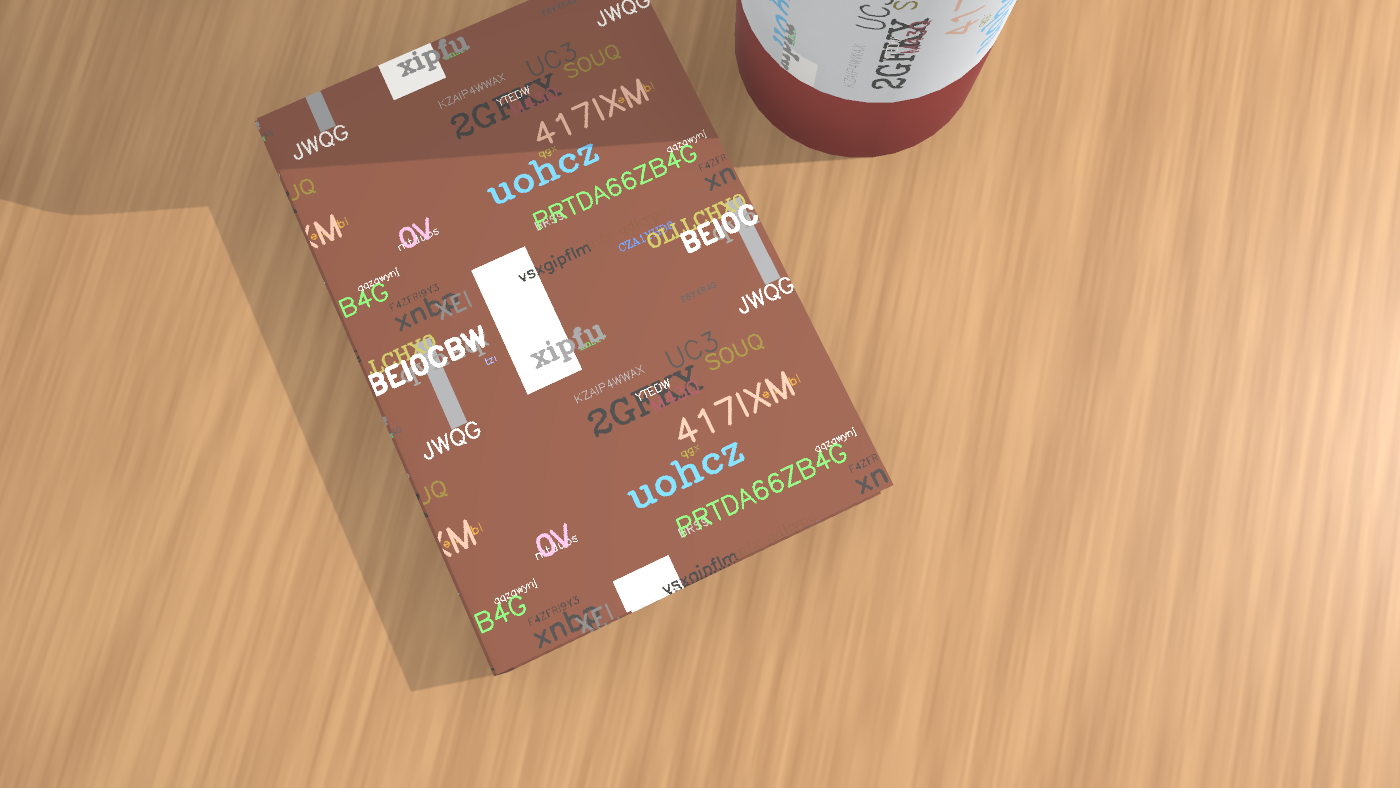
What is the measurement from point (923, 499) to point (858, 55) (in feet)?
0.414

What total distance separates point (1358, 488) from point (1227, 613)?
5.4 cm

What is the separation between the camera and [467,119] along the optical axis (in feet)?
1.121

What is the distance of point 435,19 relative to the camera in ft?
1.226

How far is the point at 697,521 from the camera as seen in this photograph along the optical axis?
12.63 inches

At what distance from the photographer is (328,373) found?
35.3 cm

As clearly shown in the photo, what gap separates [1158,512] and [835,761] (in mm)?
117

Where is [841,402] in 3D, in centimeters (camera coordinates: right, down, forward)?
(3.8, 0.2, 32.7)

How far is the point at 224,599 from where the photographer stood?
34.2 cm

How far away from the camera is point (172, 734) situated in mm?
335

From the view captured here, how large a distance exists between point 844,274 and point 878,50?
7.9 centimetres

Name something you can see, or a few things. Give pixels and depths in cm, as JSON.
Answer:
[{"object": "book", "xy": [568, 318], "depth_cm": 33.1}]

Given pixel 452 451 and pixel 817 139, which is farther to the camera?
pixel 817 139

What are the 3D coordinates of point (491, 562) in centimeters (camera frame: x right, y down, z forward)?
(-5.5, 4.5, 31.9)

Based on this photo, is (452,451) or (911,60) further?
(452,451)

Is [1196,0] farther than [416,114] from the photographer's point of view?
Yes

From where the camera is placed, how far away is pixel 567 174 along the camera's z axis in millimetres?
339

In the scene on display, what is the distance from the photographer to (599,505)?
1.056ft
